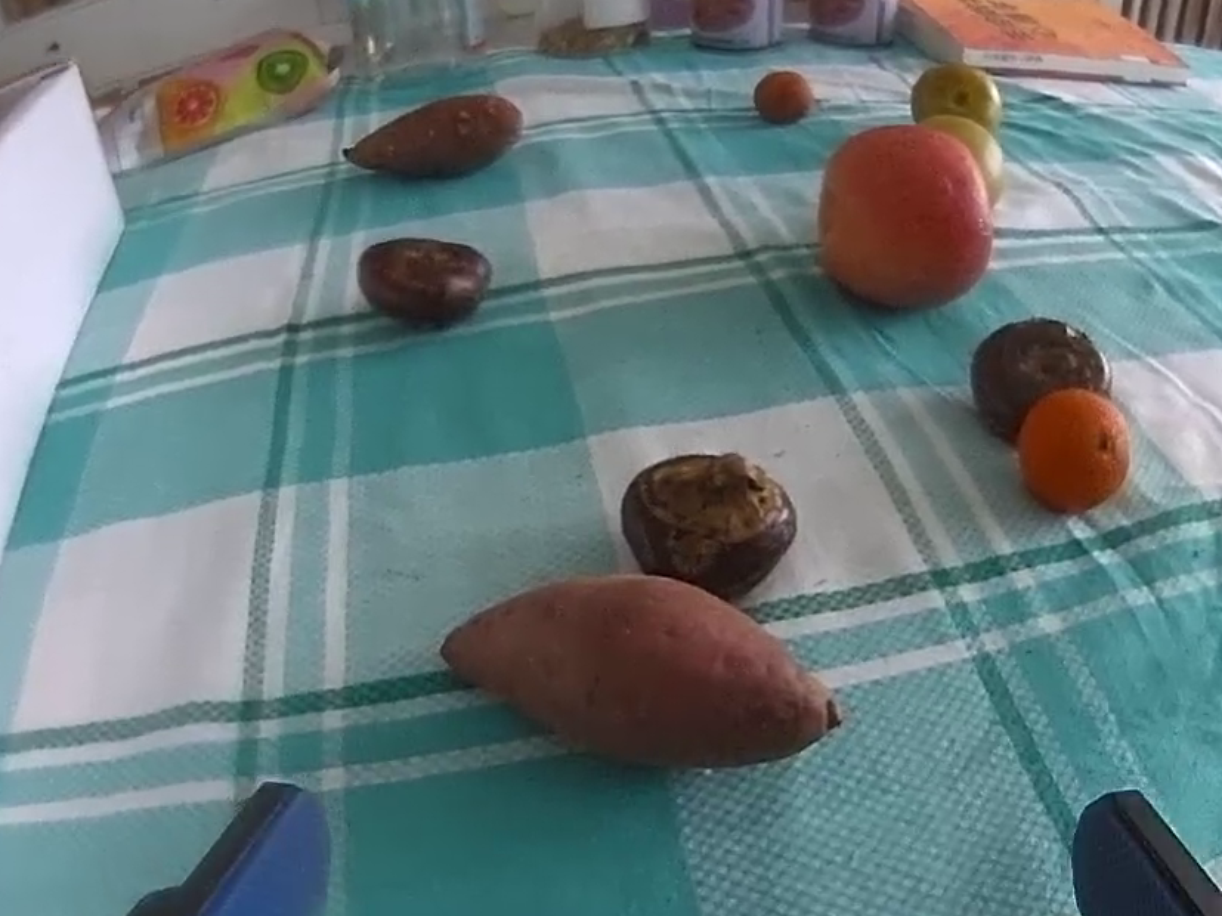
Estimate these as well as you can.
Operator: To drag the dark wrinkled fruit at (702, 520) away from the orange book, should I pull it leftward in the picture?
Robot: yes
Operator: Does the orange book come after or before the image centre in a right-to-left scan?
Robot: before
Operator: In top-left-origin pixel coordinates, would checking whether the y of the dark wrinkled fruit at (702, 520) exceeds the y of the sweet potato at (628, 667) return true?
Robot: no
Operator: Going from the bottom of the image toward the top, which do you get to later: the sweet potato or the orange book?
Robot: the orange book
